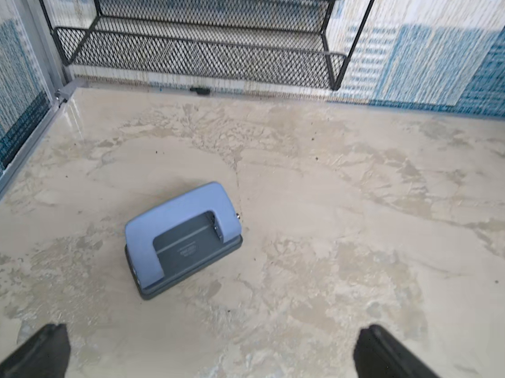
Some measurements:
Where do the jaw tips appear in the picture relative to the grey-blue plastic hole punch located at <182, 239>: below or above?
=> Below
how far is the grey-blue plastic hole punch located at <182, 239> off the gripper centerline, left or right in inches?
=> Left by 1.2 in
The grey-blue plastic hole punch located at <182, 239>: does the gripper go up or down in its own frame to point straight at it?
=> Down
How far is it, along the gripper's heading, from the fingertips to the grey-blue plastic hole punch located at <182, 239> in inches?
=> ~6.4 in
